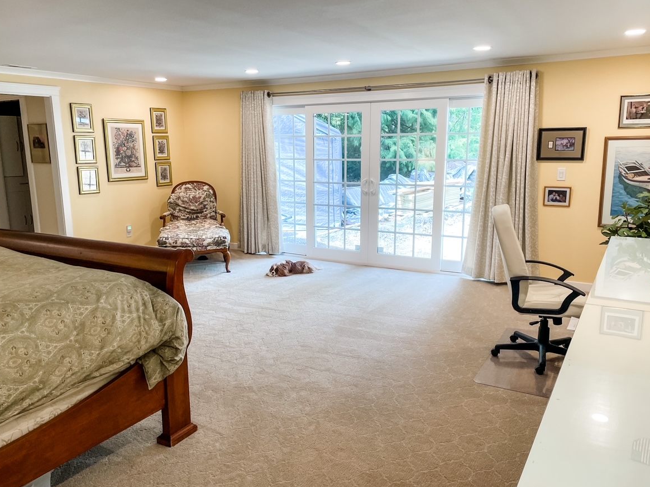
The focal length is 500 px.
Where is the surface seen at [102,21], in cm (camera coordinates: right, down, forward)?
(-145, -145, 329)

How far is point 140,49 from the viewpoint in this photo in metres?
4.24

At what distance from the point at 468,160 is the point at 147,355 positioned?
420 centimetres

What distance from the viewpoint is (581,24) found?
353cm

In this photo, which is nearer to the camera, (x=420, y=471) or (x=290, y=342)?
(x=420, y=471)

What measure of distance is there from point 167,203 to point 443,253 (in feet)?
12.5

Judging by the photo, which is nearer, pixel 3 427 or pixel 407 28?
pixel 3 427

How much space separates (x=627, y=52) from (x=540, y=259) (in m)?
2.02

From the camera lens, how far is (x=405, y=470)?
7.40 feet

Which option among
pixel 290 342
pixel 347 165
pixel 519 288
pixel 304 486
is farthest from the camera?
pixel 347 165

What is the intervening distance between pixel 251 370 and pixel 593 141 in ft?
12.5

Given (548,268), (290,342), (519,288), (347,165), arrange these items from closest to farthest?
(519,288), (290,342), (548,268), (347,165)

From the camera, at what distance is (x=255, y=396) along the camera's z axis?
294 centimetres

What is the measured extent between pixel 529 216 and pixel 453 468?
3412 mm

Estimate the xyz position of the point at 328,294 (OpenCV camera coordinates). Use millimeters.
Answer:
(36, 511, 5025)

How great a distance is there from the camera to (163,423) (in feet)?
8.09

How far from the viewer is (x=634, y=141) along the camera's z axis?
458 centimetres

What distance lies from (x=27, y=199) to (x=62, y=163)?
193cm

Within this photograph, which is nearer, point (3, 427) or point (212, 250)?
point (3, 427)

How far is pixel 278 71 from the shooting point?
18.8 ft

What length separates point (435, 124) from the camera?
5537mm

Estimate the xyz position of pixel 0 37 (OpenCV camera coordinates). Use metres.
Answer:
(-2.39, -1.52, 3.71)

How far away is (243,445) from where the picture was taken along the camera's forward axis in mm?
2457
